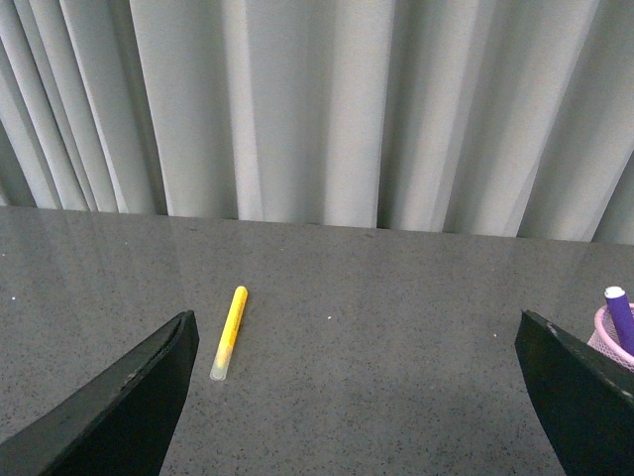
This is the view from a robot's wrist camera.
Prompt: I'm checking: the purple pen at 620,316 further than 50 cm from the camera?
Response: no

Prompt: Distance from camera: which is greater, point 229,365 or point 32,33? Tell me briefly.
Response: Point 32,33 is the more distant one.

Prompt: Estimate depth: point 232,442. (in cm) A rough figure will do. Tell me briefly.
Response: The camera is 33 cm from point 232,442.

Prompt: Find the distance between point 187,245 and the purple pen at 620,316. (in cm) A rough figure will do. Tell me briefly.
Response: ~54 cm

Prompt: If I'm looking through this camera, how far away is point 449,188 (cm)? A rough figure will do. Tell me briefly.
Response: 63 cm.

